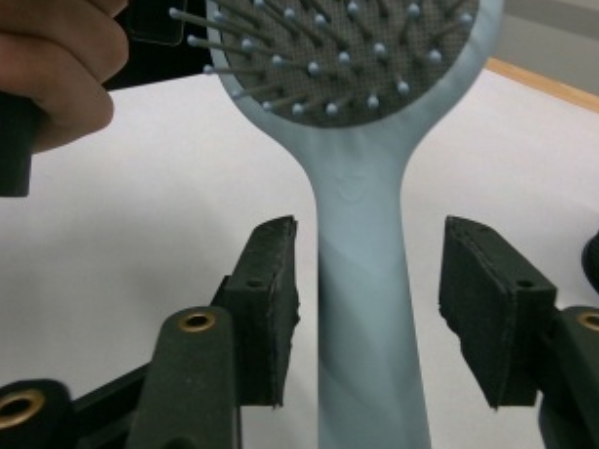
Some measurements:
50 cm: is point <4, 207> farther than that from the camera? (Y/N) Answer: N
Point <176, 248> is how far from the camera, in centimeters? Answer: 25.1 cm
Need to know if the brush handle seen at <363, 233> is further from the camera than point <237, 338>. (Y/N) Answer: Y
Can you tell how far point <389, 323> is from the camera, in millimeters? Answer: 101 mm
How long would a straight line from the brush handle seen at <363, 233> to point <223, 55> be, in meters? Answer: 0.056 m
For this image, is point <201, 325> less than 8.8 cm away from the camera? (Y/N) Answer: Y
